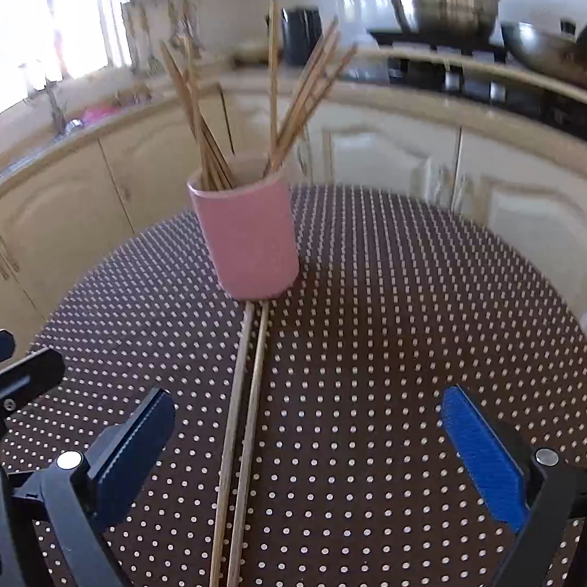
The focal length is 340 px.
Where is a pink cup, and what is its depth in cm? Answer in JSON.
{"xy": [247, 224], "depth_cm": 25.0}
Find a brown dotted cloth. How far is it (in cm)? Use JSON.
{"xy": [374, 544], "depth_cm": 15.3}
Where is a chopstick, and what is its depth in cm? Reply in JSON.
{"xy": [238, 531], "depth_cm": 16.1}
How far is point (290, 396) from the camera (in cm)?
23.2
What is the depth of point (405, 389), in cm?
22.7
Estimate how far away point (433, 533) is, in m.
0.152
